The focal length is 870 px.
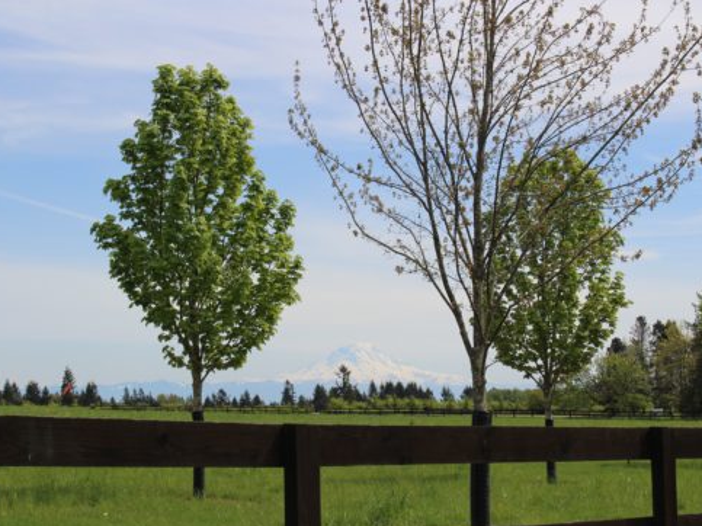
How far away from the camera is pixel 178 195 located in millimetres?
18424

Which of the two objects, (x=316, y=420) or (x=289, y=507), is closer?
(x=289, y=507)

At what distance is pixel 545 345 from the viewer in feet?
72.0

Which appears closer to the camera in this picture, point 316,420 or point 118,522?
point 118,522

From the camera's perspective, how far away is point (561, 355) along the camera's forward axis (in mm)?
21934

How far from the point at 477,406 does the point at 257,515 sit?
7190 millimetres

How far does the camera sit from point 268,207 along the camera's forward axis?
1985cm

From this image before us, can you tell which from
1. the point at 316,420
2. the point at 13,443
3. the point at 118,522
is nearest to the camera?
the point at 13,443

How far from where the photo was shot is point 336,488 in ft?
68.0

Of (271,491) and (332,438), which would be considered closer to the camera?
(332,438)

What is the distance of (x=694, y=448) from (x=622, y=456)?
3.04 ft

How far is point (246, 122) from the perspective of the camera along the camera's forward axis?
19759 mm

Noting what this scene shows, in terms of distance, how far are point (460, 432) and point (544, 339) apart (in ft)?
56.3

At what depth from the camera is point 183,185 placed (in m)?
18.5

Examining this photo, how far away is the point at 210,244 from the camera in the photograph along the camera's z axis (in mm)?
18186

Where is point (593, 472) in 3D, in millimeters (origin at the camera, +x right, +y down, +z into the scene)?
(7600, 6576, 27297)

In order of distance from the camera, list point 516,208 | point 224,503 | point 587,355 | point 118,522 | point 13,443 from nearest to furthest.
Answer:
1. point 13,443
2. point 516,208
3. point 118,522
4. point 224,503
5. point 587,355

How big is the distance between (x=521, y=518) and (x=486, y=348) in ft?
23.9

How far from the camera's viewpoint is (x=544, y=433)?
5.65 meters

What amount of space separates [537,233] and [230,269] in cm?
986

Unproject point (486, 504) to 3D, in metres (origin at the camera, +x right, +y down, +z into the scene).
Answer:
(1.54, 2.75, 9.92)

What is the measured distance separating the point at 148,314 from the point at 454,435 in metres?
14.3

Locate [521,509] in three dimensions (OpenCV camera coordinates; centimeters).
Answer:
(341, 495, 1750)
